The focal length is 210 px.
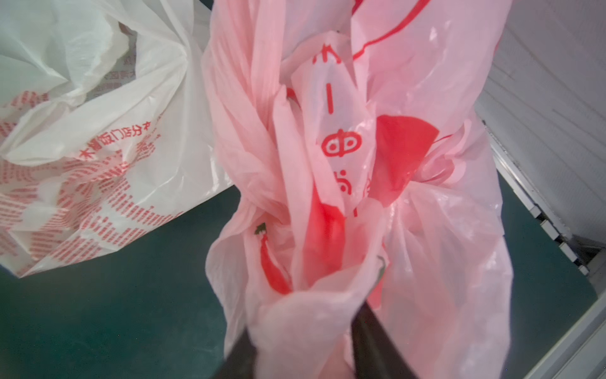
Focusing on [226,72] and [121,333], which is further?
[121,333]

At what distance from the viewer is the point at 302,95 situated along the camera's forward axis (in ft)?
0.275

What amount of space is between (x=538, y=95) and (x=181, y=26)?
326mm

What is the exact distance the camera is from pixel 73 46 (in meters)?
0.154

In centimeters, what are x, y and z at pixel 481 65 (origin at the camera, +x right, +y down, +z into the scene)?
(8.0, -5.2, 9.7)

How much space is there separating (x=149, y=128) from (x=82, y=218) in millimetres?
78

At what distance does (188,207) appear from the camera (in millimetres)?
169

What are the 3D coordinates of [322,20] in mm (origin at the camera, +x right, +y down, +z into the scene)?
(7, -66, 90)

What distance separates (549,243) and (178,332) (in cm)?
38.6

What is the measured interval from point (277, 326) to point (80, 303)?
10.28 inches

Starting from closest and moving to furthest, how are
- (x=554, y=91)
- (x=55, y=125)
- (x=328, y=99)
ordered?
1. (x=328, y=99)
2. (x=55, y=125)
3. (x=554, y=91)

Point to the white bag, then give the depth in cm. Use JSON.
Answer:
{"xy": [98, 131], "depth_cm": 14.5}

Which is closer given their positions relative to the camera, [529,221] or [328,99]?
[328,99]

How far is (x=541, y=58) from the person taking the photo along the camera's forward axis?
0.633ft

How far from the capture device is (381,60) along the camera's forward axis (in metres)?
0.088

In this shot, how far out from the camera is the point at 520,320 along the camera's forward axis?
21.1cm

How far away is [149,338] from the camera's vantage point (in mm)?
201

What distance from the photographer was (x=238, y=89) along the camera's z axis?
90 mm
